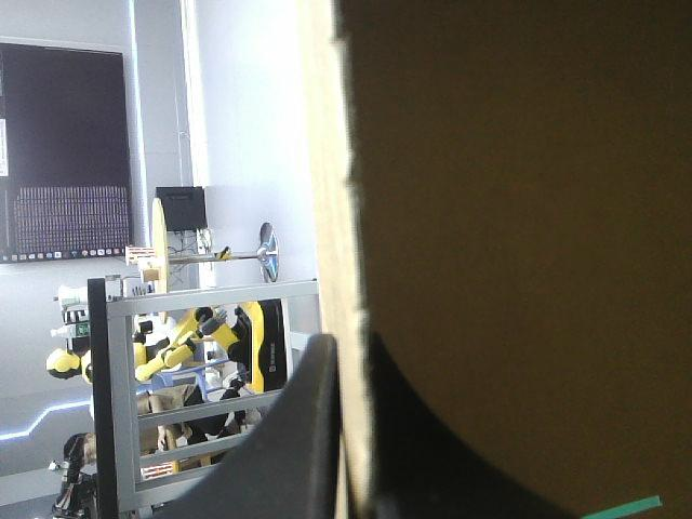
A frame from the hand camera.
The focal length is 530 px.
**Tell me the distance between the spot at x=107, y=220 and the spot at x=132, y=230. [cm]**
About 22.1 cm, straight-line.

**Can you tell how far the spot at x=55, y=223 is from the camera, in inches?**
178.6 in, roughly.

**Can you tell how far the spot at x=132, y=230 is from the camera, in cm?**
It's roughly 475.3 cm from the lens.

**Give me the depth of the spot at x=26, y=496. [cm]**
Somewhere near 398.6 cm.

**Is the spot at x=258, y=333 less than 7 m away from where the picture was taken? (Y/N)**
Y

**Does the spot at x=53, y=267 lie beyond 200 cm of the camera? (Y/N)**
Y

